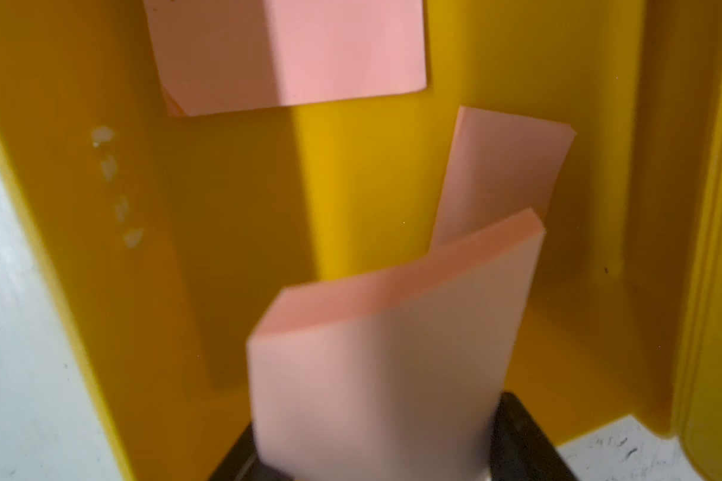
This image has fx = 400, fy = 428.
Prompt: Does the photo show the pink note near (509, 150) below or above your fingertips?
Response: above

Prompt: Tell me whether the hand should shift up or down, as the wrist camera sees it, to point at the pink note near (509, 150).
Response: up

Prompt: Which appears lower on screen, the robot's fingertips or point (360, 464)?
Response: point (360, 464)

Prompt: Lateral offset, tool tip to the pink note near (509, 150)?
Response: right by 50 mm

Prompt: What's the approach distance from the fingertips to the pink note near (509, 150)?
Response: about 89 mm

